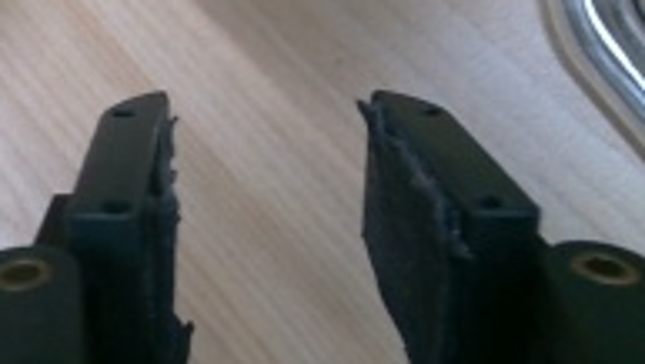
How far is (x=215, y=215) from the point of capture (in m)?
0.145

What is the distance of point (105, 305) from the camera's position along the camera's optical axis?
0.247 ft

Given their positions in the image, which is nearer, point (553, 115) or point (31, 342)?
point (31, 342)

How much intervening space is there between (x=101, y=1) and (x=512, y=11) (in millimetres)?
84

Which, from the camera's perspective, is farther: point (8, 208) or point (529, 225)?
point (8, 208)

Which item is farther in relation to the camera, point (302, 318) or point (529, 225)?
point (302, 318)

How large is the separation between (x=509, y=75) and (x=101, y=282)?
104mm

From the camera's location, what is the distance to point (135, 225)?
0.072 metres

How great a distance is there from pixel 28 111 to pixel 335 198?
6.4cm

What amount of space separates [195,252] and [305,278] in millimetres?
22

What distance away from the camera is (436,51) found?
0.150m

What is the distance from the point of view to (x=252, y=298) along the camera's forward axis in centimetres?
14.6

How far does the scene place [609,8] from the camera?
6.04 inches

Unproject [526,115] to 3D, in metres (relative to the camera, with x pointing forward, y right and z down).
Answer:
(0.153, 0.040, -0.014)

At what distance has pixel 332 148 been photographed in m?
0.147

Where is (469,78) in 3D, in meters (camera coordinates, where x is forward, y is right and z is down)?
(0.151, 0.029, -0.021)

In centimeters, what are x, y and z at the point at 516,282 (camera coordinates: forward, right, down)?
(7.5, 1.8, 0.9)

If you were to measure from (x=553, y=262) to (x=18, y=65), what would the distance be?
10.9cm

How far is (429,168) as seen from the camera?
0.266ft

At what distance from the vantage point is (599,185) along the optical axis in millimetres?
156

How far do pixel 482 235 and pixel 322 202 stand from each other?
0.250 feet
